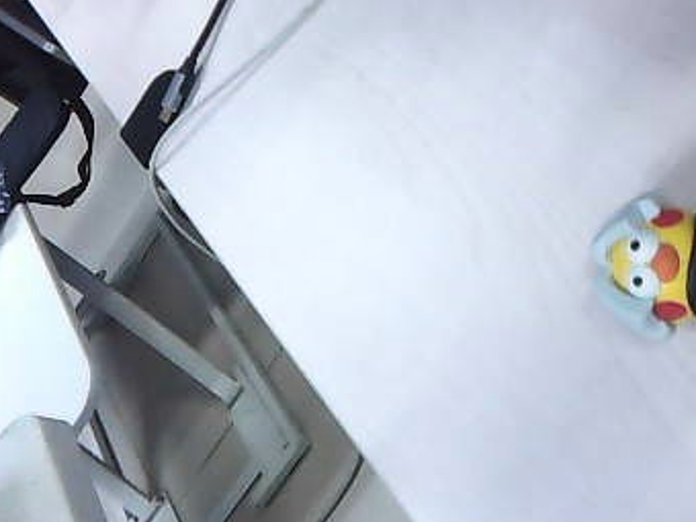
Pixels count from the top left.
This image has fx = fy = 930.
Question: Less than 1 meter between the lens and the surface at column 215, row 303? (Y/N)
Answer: N.

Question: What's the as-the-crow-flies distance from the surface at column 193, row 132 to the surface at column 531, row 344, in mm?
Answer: Approximately 250 millimeters.

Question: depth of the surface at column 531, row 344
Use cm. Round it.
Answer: Approximately 31 centimeters.

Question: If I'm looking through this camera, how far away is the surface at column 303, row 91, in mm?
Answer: Approximately 435 millimeters.

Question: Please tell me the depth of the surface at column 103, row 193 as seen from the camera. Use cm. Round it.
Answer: Approximately 219 centimeters.

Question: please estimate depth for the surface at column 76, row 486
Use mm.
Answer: Approximately 514 millimeters.

